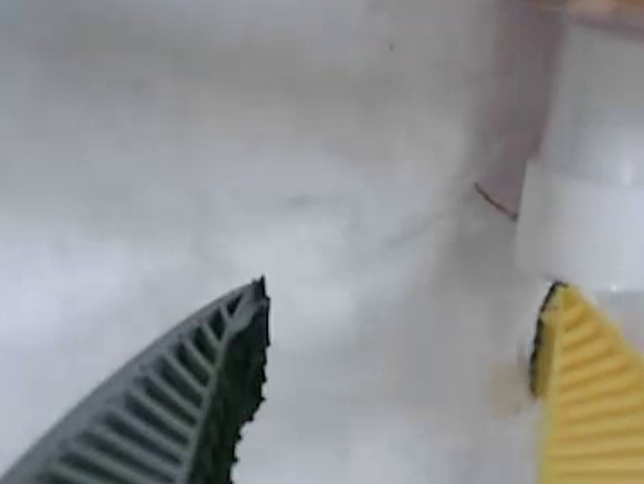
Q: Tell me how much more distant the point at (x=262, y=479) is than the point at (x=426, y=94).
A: 3.0 cm
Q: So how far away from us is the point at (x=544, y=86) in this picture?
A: 14.2 cm
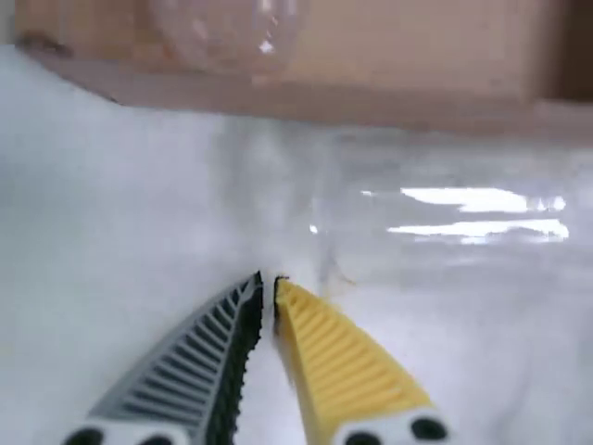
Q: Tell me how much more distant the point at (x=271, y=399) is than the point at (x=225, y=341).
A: 4.4 cm
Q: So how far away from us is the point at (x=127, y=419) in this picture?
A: 7.8 cm
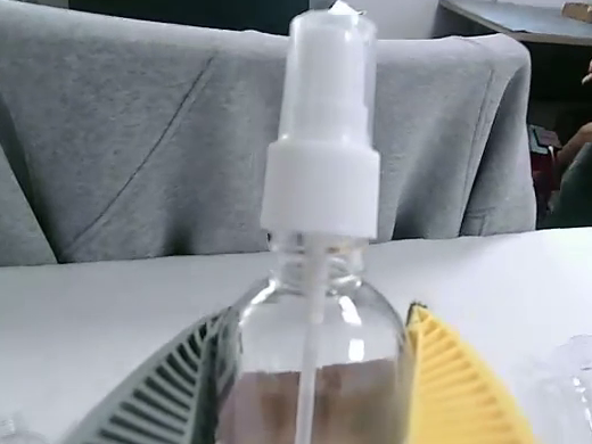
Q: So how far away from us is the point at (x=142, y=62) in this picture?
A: 35.2 cm
